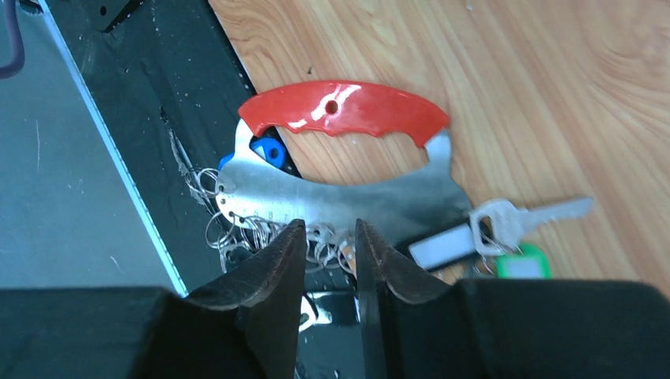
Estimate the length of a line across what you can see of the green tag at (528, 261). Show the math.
Actual span ~ 2.2 cm
Endpoints: (496, 261), (547, 261)
Span in the image = 547 - 496 = 51 px
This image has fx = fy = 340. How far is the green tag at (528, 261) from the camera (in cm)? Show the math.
Distance from the camera = focal length * actual span / span in the image = 340 * 2.2 / 51 = 14.7 cm
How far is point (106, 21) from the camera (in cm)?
23.1
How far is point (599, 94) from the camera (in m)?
0.14
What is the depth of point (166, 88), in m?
0.22
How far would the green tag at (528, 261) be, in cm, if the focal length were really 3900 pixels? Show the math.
Distance from the camera = focal length * actual span / span in the image = 3900 * 2.2 / 51 = 168.2 cm
